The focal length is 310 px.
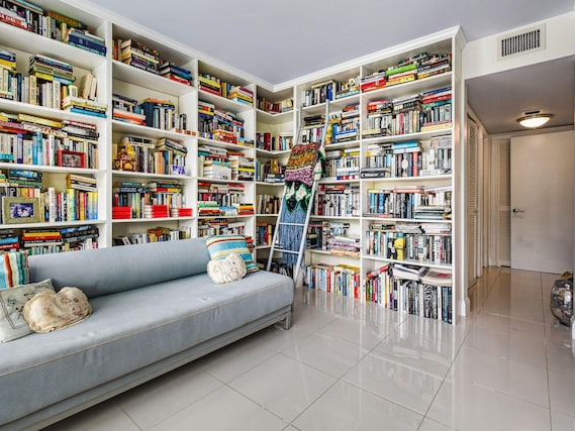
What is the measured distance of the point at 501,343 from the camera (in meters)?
2.39

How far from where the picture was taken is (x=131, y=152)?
2730 millimetres

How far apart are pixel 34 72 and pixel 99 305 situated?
1804 millimetres

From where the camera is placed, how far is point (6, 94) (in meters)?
2.04

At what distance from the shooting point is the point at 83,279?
6.10 ft

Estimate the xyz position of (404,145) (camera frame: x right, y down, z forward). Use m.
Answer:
(1.17, -0.70, 3.17)

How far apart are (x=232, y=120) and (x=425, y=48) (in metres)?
2.13

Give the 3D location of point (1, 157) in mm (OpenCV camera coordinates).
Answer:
(-1924, -387, 2025)

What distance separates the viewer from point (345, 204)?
362 centimetres

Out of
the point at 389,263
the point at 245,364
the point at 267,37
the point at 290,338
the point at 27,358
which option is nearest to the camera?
the point at 27,358

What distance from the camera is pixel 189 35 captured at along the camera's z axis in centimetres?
281

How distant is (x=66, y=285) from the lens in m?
1.78

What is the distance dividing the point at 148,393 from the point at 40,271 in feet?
2.99

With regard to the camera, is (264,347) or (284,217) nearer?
(264,347)

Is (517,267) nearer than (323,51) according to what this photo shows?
No

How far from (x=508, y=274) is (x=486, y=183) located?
4.66 ft

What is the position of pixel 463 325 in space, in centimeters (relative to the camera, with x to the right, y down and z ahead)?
(152, 95, 276)

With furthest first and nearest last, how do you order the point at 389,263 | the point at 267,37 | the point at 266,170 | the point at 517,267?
the point at 517,267 > the point at 266,170 > the point at 389,263 > the point at 267,37

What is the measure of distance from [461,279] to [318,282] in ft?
4.93

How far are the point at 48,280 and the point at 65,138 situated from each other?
4.09ft

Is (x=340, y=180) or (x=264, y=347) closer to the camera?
(x=264, y=347)

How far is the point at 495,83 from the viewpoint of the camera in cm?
309

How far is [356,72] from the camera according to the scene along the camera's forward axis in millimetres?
3489
